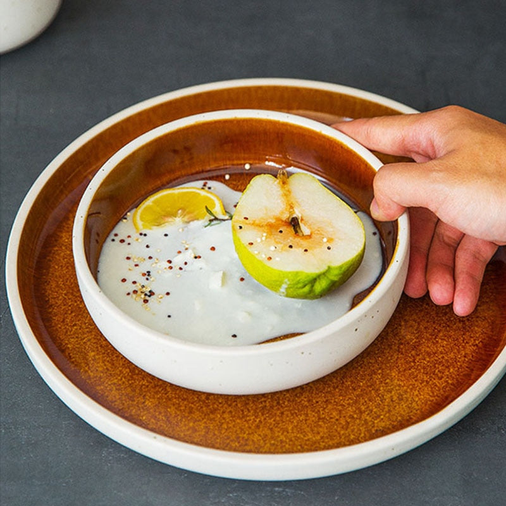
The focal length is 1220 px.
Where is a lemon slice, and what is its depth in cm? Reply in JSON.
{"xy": [176, 207], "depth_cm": 62.7}
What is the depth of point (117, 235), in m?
0.61
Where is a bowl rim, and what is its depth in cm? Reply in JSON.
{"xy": [231, 349], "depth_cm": 52.3}
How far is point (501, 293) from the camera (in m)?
0.60
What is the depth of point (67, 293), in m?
0.60
